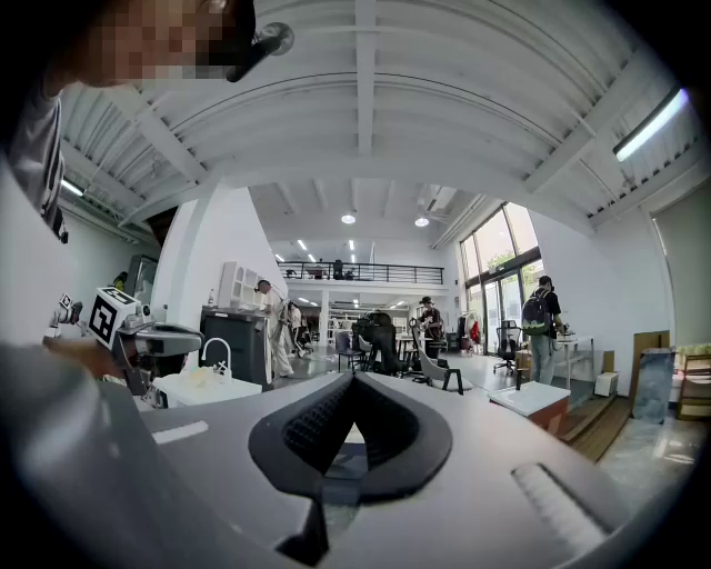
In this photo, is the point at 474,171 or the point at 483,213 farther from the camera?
the point at 483,213

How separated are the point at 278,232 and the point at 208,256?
647.9cm

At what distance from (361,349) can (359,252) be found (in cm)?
499.0

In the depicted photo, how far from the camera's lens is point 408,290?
22.619 feet

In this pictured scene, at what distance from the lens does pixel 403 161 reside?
127.1cm

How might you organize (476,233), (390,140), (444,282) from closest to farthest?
(390,140) < (476,233) < (444,282)

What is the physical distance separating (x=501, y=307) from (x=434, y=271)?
11.238 feet

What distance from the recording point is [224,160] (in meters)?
1.304

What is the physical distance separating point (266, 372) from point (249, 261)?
99.06 inches

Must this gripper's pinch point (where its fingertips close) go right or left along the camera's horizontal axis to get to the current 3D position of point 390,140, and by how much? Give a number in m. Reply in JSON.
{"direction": "right", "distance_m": 0.338}

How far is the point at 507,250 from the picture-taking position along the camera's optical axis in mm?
3866

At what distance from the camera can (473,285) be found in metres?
5.447

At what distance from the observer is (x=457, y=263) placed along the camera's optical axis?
6179 mm

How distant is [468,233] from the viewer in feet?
18.691

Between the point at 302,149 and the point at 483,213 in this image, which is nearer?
the point at 302,149

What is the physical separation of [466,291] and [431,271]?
70.31 inches

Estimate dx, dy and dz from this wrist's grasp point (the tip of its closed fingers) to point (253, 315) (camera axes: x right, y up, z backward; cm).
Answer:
(-97.8, -19.6, -140.1)

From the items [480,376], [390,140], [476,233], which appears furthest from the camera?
[476,233]

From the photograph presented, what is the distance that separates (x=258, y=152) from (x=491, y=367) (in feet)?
19.049

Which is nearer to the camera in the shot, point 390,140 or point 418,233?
point 390,140

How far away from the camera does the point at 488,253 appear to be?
473.0 centimetres

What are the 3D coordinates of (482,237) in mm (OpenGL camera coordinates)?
(4600, 1876, -4972)

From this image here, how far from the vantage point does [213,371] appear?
1.022 metres

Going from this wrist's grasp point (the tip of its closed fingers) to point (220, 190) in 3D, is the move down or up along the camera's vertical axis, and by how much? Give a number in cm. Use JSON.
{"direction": "up", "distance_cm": 107.2}

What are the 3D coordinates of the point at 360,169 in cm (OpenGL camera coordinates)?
(6.2, 109.5, -133.3)

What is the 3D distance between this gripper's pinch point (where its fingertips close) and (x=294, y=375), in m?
3.366

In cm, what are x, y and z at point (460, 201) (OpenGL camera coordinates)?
(375.6, 310.1, -491.5)
